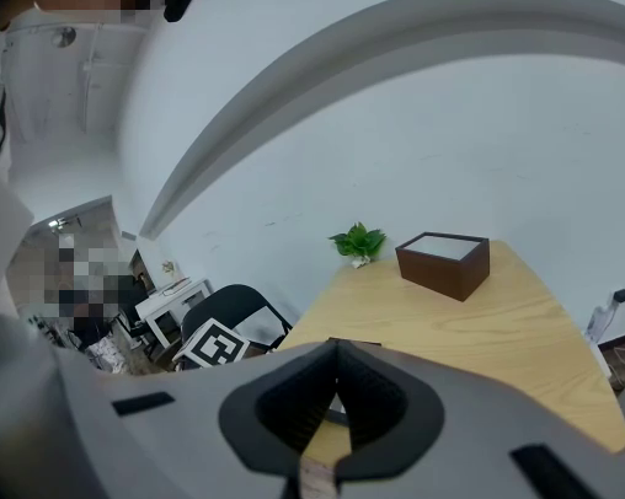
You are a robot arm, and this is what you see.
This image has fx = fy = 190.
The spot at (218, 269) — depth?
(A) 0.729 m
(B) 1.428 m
B
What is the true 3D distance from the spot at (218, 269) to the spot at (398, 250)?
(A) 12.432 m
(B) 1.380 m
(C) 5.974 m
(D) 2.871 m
B
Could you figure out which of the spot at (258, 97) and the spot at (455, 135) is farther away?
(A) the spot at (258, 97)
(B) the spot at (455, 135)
A
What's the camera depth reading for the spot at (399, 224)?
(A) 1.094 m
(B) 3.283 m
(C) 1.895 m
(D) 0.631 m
D
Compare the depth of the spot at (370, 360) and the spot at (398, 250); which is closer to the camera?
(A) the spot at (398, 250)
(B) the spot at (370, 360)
B
